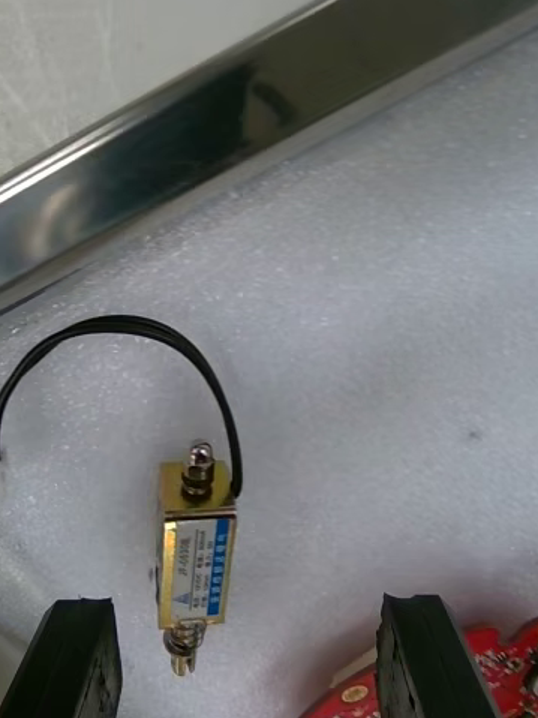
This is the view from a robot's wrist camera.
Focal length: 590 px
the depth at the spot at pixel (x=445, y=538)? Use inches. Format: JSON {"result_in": 5.4}
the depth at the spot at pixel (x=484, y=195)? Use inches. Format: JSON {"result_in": 4.1}
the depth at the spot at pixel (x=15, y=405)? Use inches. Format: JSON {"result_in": 4.3}
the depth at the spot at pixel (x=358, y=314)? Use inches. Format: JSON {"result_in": 4.4}
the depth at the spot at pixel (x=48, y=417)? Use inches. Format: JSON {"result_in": 4.4}
